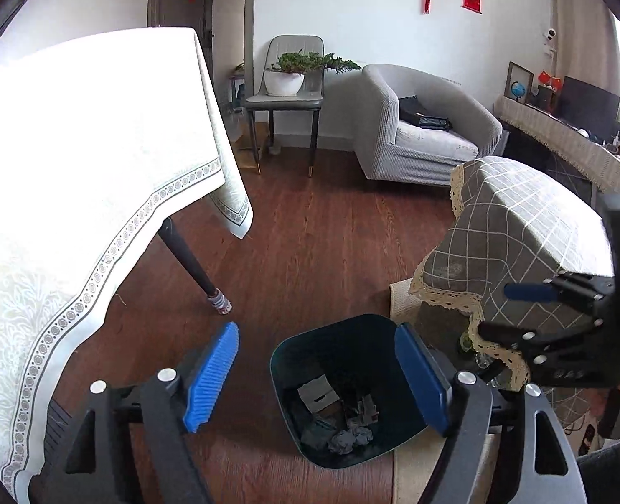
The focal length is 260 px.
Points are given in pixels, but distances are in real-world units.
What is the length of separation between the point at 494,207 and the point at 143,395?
0.380m

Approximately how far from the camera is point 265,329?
69.9 cm

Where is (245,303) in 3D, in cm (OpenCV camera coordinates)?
(-19.9, 15.8, 76.3)

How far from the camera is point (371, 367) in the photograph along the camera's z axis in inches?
19.68

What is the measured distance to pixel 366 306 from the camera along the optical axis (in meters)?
0.768

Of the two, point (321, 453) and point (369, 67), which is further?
point (369, 67)

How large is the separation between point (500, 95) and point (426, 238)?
4.540 ft

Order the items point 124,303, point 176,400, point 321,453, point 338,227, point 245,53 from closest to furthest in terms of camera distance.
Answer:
point 176,400 → point 321,453 → point 124,303 → point 338,227 → point 245,53

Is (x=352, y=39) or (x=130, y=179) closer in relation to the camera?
(x=130, y=179)

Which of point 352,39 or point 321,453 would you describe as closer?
point 321,453

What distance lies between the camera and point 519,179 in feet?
1.124

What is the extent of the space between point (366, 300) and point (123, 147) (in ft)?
2.433

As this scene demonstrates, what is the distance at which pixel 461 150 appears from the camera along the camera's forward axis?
1.027m

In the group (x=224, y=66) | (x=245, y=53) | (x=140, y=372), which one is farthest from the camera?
(x=224, y=66)

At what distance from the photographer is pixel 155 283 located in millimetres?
798

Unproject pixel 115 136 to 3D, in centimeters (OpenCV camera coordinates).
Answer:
(-21.4, -12.9, 20.1)

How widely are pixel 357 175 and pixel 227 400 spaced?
4.257ft

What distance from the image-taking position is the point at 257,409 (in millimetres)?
529

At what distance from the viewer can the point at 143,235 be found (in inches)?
11.26

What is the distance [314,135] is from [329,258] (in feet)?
2.326

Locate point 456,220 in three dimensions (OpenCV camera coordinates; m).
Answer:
(0.228, -0.050, 0.352)

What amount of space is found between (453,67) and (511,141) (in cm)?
62.0

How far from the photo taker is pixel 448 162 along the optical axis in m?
1.064
